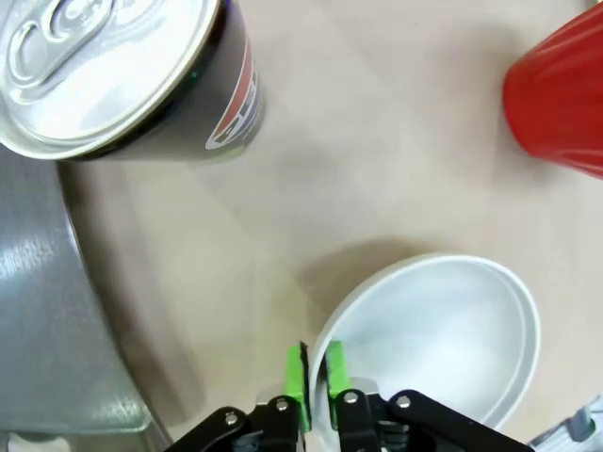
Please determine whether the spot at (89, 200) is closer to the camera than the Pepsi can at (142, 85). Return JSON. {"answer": false}
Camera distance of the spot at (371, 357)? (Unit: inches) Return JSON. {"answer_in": 5.8}
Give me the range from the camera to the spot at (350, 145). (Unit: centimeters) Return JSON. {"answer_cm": 15.4}
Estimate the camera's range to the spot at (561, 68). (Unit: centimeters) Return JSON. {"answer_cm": 9.6}
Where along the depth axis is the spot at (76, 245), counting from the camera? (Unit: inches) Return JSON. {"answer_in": 5.9}
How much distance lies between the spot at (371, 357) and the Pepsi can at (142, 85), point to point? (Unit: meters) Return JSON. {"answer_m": 0.143}
